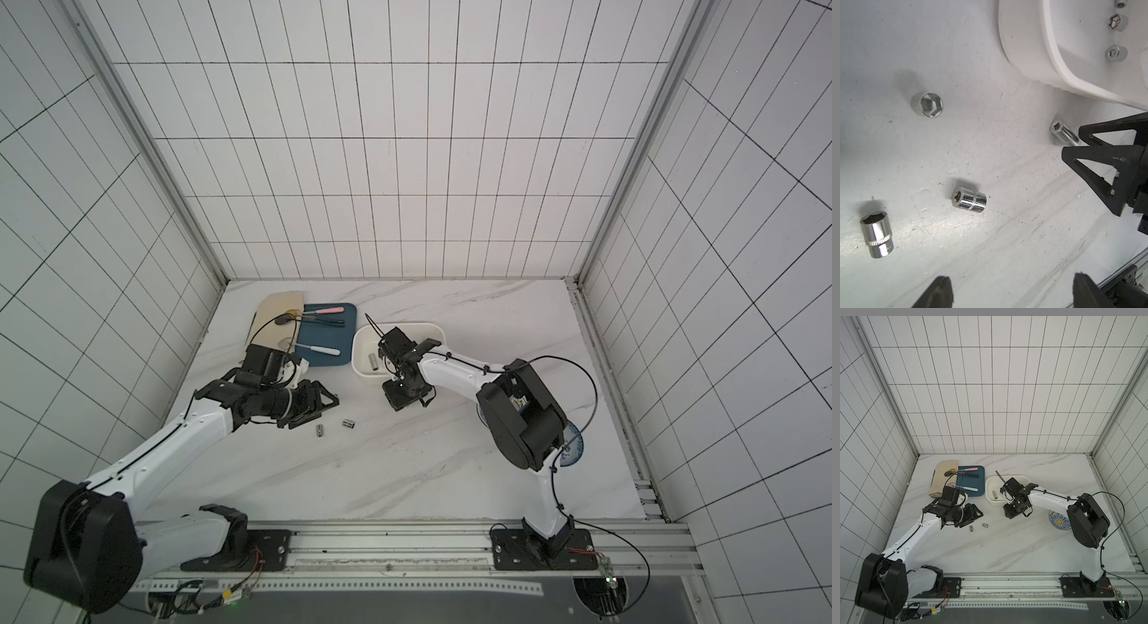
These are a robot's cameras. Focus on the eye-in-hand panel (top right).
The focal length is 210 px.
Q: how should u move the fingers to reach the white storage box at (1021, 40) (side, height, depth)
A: Right 0.012 m, up 0.093 m and forward 0.110 m
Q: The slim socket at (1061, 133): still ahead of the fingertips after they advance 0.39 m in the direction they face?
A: Nope
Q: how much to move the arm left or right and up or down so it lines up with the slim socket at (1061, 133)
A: Right 0.067 m and up 0.006 m
